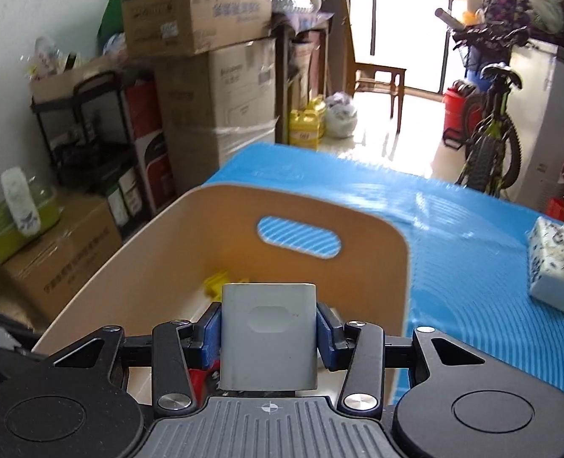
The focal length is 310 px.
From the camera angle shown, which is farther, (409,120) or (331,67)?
(409,120)

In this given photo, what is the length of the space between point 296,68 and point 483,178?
1107 millimetres

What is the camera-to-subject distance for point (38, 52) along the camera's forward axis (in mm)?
638

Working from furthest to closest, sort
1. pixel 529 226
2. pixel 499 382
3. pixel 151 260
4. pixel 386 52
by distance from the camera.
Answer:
pixel 386 52, pixel 529 226, pixel 151 260, pixel 499 382

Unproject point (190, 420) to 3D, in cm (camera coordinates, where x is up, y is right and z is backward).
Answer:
(-3.7, -1.8, -5.1)

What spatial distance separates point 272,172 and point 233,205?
262 millimetres

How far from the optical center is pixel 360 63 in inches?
68.79

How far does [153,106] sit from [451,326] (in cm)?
110.9

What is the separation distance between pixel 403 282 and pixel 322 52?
1933mm

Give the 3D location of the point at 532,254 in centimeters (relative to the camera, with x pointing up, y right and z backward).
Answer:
(-3.5, 37.4, -35.9)

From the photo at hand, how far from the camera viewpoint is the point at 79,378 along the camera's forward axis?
57 millimetres

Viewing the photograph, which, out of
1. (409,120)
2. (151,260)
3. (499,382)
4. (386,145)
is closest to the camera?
(499,382)

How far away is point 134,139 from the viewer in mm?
1010

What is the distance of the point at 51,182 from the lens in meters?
0.995

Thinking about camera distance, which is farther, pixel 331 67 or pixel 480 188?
pixel 331 67

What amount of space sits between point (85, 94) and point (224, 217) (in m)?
0.784

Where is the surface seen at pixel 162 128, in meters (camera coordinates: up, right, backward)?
(0.383, -0.447, -1.088)

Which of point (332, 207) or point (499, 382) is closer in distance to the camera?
point (499, 382)

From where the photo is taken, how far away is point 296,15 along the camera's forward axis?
108.4cm

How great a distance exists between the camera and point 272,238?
0.415 metres

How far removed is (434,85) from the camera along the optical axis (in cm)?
266.3

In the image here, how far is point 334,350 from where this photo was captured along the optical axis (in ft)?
0.309

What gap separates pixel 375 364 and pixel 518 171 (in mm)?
1589
